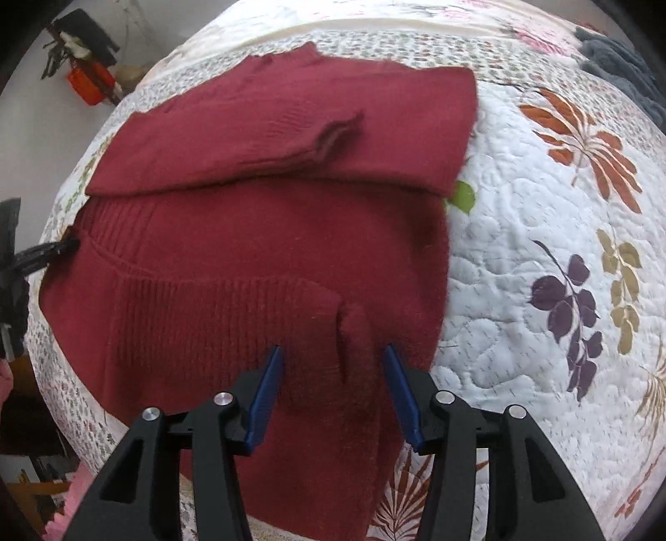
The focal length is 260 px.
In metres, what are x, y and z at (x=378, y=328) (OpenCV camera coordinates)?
(0.023, 0.022, 0.126)

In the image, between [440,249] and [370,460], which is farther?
[440,249]

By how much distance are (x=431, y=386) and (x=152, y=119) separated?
47.7 centimetres

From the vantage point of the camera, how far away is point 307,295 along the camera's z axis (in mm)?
127

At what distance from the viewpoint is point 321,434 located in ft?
0.375

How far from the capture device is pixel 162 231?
17.8cm

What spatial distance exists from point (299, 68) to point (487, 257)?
0.953 feet

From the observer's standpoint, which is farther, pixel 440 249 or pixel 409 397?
pixel 440 249

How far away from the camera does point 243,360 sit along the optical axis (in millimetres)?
125

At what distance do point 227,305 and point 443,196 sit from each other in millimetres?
141

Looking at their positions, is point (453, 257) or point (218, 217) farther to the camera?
point (218, 217)

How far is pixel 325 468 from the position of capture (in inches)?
4.27

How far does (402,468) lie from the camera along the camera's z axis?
0.111 m

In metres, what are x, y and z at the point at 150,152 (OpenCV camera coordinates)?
(-0.224, -0.161, 0.223)

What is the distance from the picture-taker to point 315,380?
11.8cm

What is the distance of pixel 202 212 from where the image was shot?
0.173 m

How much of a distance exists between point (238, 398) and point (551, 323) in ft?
0.514
